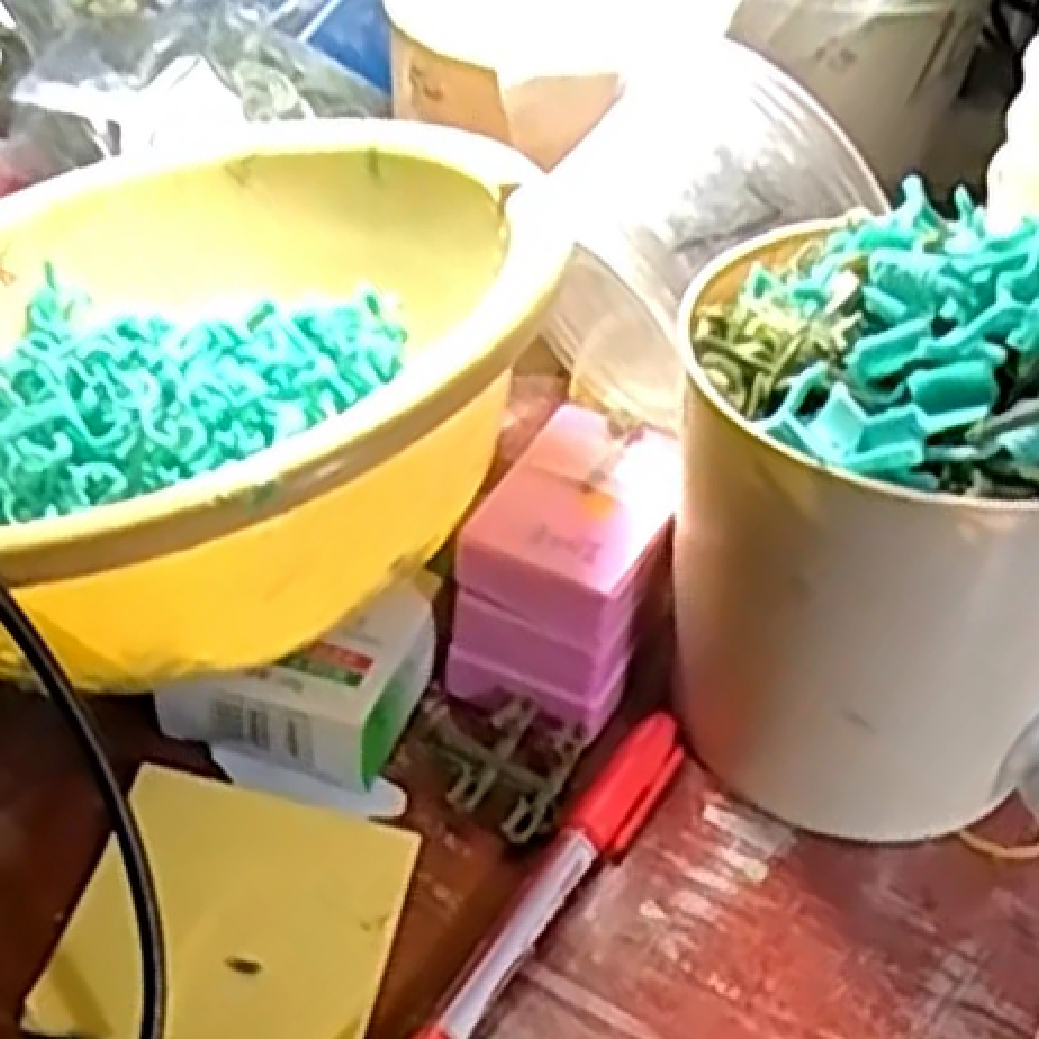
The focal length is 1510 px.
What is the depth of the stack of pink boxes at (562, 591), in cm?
41.6
